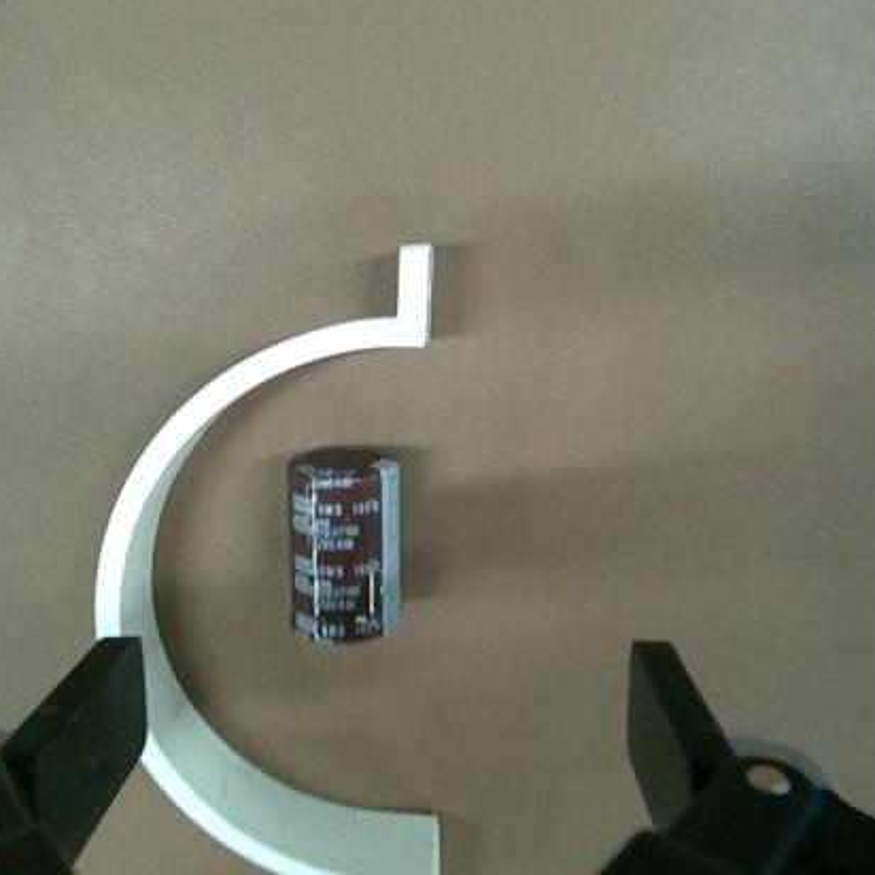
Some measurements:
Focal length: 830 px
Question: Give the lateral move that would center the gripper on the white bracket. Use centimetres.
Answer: 6.3 to the left

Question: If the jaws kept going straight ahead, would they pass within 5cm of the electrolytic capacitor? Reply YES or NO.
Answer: YES

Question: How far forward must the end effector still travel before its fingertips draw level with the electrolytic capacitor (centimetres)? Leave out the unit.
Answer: 4.5

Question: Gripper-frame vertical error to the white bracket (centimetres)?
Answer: 2.9 up

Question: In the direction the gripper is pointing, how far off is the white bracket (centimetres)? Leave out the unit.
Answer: 4.9

